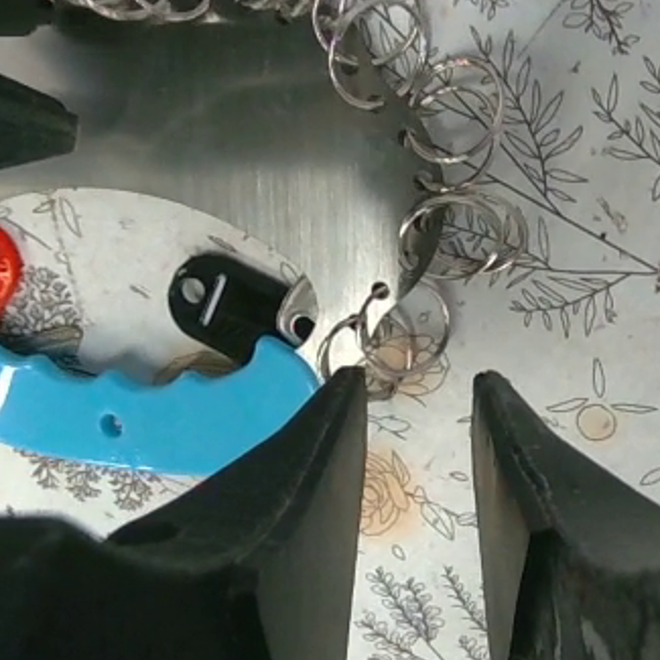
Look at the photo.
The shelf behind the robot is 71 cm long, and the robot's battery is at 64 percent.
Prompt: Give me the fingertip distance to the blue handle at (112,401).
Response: 9.5 cm

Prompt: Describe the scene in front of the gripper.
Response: A flat metal plate with small holes and rings along its edge lies on a pale surface printed with flowers and leafy branches. A wavy blue handle and a small black piece are beside it, and a bit of something red shows at the left edge. Dark gripper fingers reach in from the bottom.

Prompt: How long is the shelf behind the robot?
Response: 71 cm

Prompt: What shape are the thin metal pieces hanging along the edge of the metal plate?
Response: Round rings

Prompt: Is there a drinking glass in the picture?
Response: No, there is no drinking glass in view.

